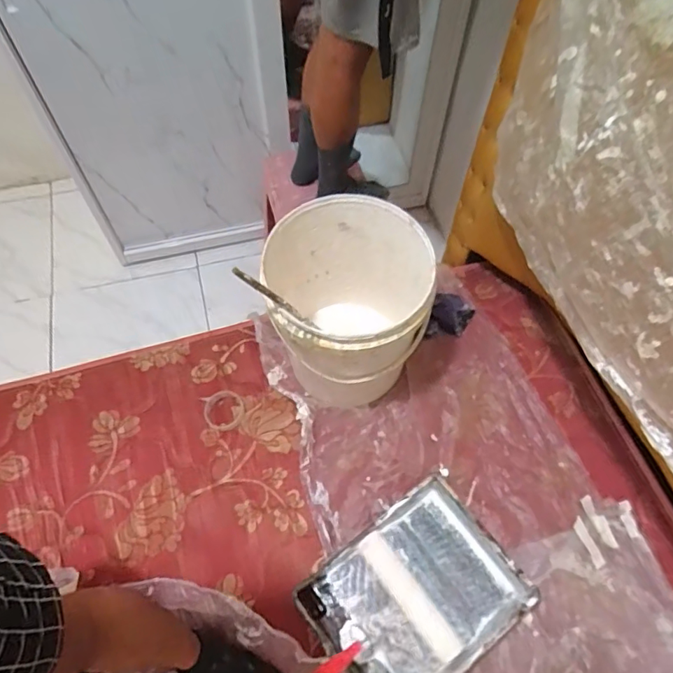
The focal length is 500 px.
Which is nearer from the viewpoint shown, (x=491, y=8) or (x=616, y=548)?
(x=616, y=548)

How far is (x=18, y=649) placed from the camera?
1.689 ft

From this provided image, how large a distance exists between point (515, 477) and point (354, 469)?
332 mm

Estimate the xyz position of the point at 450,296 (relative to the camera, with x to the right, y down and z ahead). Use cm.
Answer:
(28.1, -9.7, 121.2)

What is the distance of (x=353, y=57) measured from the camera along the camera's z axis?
0.962 meters

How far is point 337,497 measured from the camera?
996mm

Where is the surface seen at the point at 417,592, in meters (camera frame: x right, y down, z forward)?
(0.148, 0.469, 0.902)

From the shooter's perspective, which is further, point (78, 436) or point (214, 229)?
point (214, 229)

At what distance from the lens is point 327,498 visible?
99.5 cm

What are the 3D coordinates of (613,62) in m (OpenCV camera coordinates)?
(0.350, -0.345, 0.619)

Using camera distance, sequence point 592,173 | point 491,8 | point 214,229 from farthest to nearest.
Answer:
1. point 214,229
2. point 491,8
3. point 592,173

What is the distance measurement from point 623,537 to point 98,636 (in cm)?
91.4

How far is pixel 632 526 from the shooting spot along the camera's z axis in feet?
3.125

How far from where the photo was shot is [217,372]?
1.131 m

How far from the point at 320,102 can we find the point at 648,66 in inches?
27.00

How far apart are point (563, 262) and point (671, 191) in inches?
6.95

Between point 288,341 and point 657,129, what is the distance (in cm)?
59.9

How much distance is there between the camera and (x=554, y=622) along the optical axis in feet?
2.866

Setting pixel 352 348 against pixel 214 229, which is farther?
pixel 214 229

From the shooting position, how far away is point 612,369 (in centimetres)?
70.4

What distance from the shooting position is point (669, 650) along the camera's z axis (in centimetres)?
83.2

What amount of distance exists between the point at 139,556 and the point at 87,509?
0.143 meters

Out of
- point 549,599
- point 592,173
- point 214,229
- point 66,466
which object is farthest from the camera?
point 214,229
